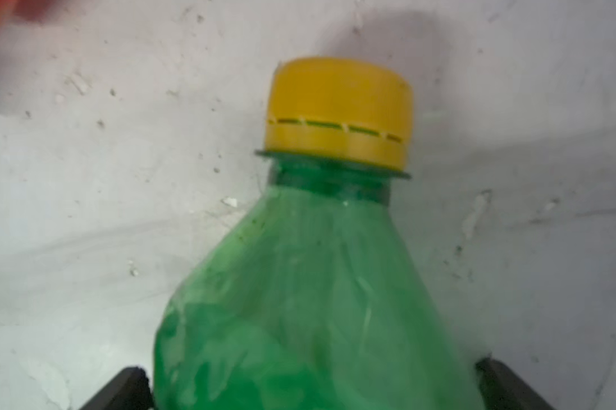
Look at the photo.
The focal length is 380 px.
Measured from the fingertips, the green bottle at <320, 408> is 3.7 cm away.
